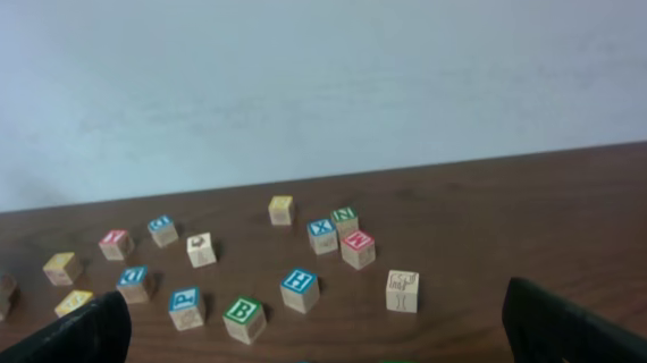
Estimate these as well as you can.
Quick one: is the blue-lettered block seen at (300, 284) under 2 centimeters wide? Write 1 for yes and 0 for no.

0

